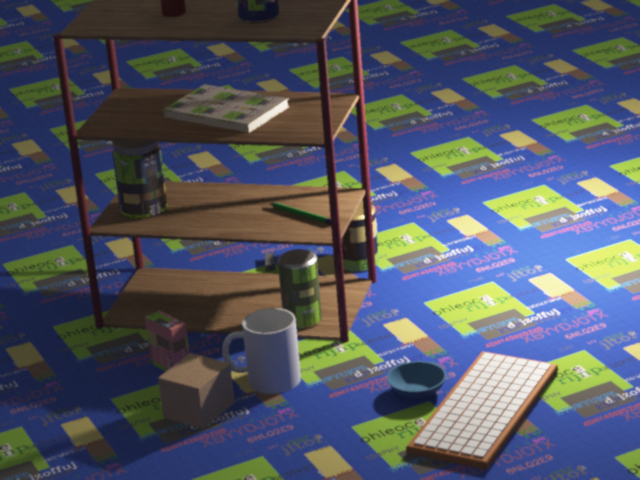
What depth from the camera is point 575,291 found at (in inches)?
126.74

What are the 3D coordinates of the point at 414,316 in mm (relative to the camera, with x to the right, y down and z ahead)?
(160, 130, 3183)

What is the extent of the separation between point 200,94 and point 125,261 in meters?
0.44

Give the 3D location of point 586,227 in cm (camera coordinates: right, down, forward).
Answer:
(48.8, -2.3, 343.6)

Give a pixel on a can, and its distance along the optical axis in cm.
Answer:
(300, 286), 312.0 cm

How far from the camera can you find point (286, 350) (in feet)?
9.73

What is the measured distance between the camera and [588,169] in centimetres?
366.3

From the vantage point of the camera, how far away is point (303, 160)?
12.489 ft

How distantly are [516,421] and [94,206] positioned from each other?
3.852ft

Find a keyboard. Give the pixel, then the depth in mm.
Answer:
(482, 410), 2864 mm

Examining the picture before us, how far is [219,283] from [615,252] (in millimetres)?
706

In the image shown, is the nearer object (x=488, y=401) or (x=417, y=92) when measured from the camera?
(x=488, y=401)

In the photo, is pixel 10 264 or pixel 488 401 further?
pixel 10 264

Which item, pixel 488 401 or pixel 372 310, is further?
pixel 372 310

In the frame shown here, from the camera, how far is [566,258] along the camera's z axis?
333.2 cm

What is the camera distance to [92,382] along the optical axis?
3065 mm

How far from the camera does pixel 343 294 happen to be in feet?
10.11

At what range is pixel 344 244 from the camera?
3323 mm

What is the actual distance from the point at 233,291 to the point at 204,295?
0.05 meters
